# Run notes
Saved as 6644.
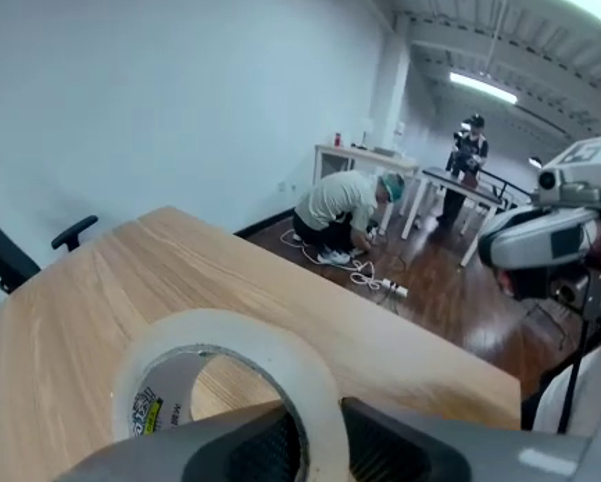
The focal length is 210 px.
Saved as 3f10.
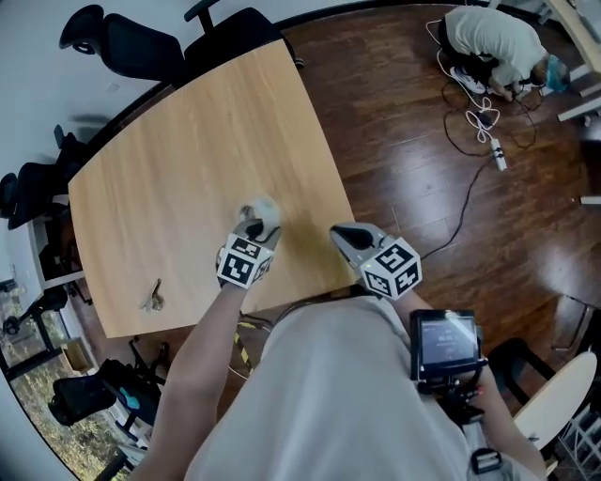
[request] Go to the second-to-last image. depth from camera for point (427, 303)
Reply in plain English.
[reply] 128 cm, roughly.
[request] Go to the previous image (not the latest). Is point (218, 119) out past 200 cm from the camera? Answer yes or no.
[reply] no
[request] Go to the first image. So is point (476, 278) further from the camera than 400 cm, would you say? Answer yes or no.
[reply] no
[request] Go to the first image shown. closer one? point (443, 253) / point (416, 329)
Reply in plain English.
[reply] It looks like point (416, 329) is nearer.
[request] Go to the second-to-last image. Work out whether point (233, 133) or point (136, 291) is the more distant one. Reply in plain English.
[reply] Point (233, 133) is further away.
